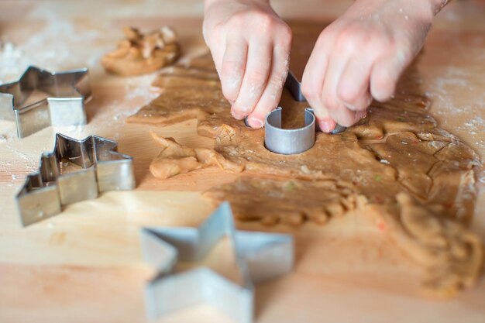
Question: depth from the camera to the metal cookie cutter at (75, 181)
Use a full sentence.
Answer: The metal cookie cutter at (75, 181) is at a depth of 556 mm.

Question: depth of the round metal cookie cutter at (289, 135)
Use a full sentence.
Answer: The round metal cookie cutter at (289, 135) is at a depth of 590 mm.

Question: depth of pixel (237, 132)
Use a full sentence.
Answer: Pixel (237, 132) is at a depth of 623 mm.

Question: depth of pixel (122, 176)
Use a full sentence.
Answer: Pixel (122, 176) is at a depth of 571 mm.

